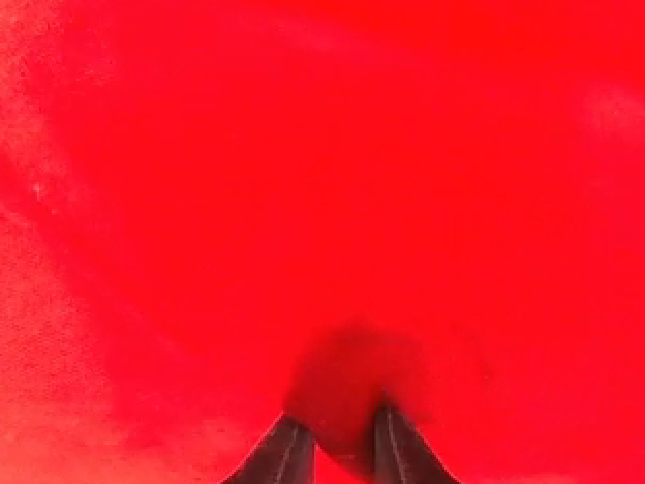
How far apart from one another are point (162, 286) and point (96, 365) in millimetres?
23

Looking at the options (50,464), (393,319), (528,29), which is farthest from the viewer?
(50,464)

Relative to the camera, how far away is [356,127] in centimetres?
12.9

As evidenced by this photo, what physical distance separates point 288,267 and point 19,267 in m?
0.048

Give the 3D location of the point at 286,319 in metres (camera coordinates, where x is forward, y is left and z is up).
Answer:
(0.144, 0.006, -0.014)

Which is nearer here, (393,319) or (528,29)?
(528,29)

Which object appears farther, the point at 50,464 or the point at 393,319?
the point at 50,464

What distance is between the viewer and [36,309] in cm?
14.8

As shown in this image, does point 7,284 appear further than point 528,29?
Yes

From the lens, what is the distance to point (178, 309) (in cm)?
14.4

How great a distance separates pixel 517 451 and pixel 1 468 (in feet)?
0.350

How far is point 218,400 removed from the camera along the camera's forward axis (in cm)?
15.1

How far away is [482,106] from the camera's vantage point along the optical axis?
12.7cm

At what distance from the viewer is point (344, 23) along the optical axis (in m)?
0.123

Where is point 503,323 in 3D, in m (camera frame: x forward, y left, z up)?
(0.143, -0.032, -0.015)

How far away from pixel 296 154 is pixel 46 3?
42mm

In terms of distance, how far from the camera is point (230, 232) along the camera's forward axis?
139 millimetres

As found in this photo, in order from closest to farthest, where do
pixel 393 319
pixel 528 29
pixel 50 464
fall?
pixel 528 29 → pixel 393 319 → pixel 50 464

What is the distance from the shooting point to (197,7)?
12.1 centimetres

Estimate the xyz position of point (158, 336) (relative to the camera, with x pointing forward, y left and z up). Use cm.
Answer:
(14.7, 3.0, -1.7)

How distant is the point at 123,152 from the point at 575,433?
0.316ft

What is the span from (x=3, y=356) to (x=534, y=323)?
99 millimetres

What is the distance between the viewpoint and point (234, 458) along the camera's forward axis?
6.20 inches
